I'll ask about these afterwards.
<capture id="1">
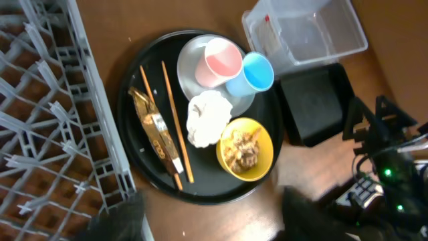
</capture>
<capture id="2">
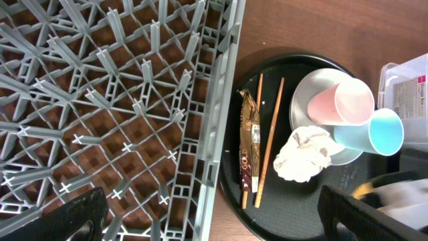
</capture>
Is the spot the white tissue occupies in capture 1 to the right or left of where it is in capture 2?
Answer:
left
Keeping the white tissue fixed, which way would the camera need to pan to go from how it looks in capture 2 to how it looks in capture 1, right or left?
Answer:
right
